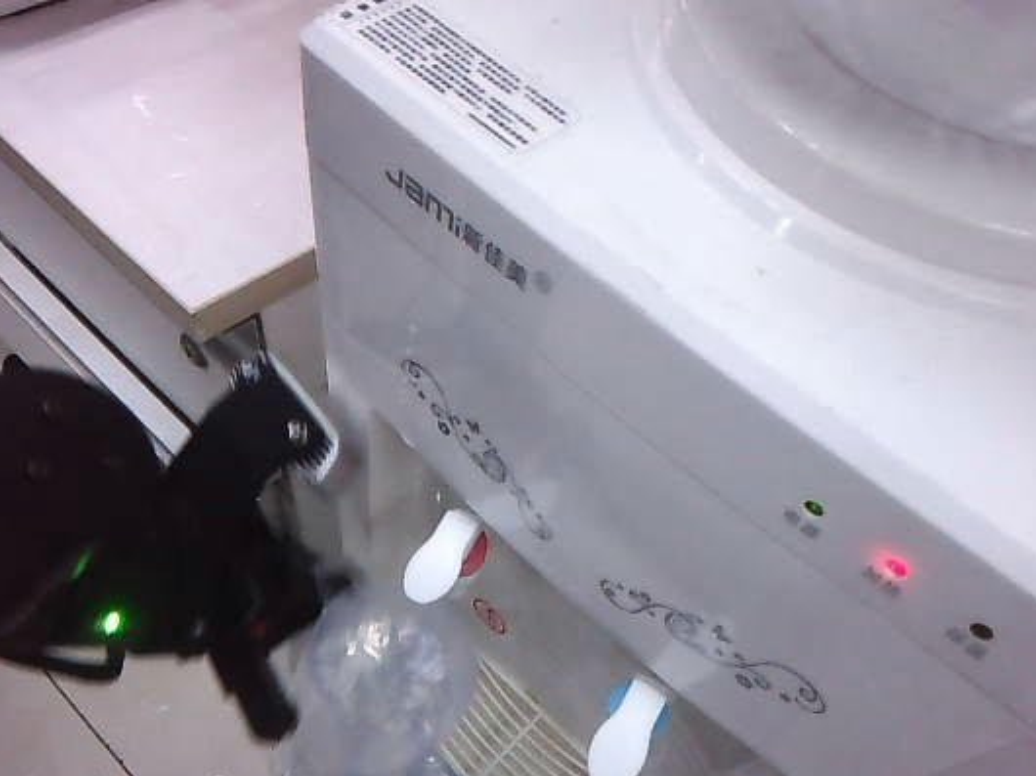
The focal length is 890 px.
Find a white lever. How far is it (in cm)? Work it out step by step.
Pixel: (622, 737)
Endpoints: (603, 725), (647, 747)
Apparent span = √((647 - 603)² + (747 - 725)²) = 49 px
Actual span ≈ 1.7 cm
Depth = focal length · actual span / apparent span = 890 · 1.7 / 49 = 30.9 cm
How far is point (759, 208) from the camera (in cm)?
24.4
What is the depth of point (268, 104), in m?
0.556
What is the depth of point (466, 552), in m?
0.371
